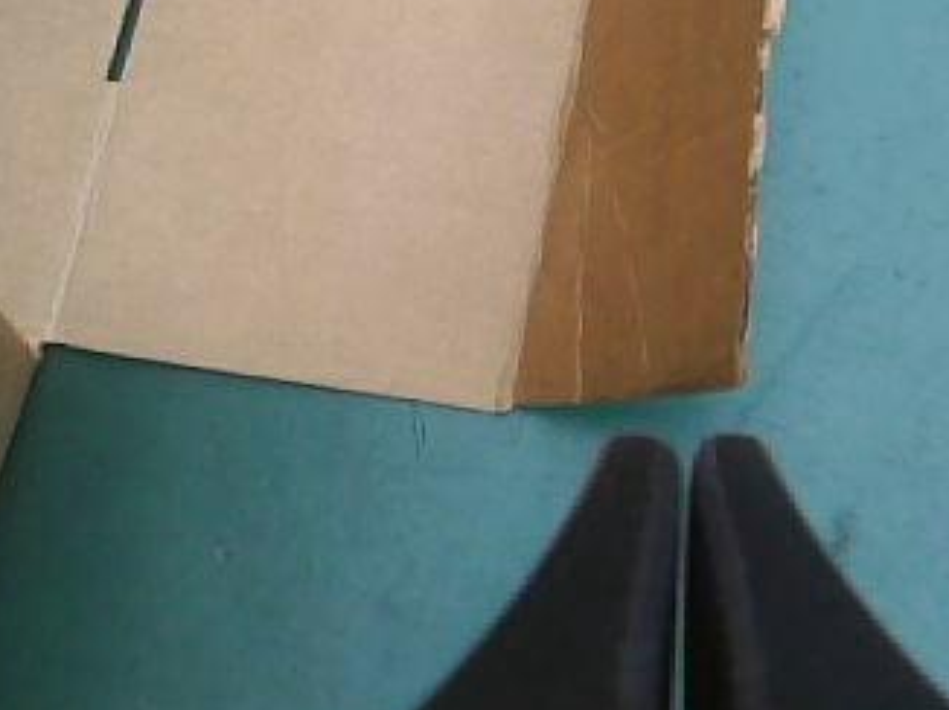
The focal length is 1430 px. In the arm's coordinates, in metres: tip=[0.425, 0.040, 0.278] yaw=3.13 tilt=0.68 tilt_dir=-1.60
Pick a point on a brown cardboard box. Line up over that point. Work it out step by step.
Brown cardboard box: at (420, 144)
Going straight down, the gripper lands at: (651, 599)
Error right in the image ≈ -0.056 m
Error up in the image ≈ 0.101 m
Image right, in the arm's axes = (cos(yaw), sin(yaw)) = (cos(3.13), sin(3.13)) = (-1.000, 0.012)
Image up, in the arm's axes = (-sin(yaw), cos(yaw)) = (-0.012, -1.000)
Move = error right × image right + error up × image up = -0.056 × (-1.000, 0.012) + 0.101 × (-0.012, -1.000) = (0.055, -0.102) m
Goal = tip + move = (0.425, 0.040) + (0.055, -0.102) = (0.480, -0.062) m
Length of the move = √(0.055² + (-0.102)²) = 0.116 m
Lined up before the move (within 0.02 m)? 0.116 ≥ 0.02, so no
